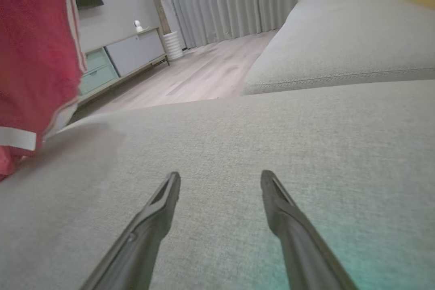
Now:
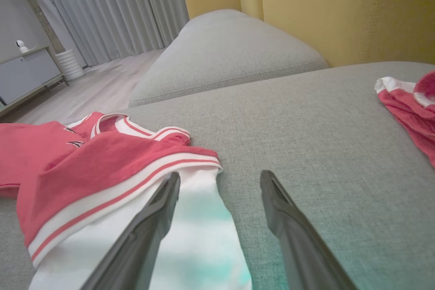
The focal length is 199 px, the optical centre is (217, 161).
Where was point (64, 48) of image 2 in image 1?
[170, 30]
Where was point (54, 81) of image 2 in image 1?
[158, 60]
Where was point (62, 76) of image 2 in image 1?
[165, 56]
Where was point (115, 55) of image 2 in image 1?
[212, 39]
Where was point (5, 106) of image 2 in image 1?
[119, 77]
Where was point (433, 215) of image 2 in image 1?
out of view
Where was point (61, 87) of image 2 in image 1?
[163, 66]
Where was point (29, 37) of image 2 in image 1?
[144, 18]
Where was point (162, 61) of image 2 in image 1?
[283, 43]
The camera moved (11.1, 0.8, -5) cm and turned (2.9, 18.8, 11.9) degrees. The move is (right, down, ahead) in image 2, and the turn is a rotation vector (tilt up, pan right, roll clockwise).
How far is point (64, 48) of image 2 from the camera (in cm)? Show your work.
Match in image 1: (170, 30)
Lens distortion: too large to triangulate
Depth by eye ≈ 269.0 cm
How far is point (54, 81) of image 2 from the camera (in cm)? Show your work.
Match in image 1: (158, 60)
Lens distortion: small
Without the rotation = (158, 60) rotated by (-2.9, -18.8, -11.9) degrees = (55, 78)
Parallax in y = 78 - 81 = -3 px, too small to triangulate
Depth by eye ≈ 232.4 cm
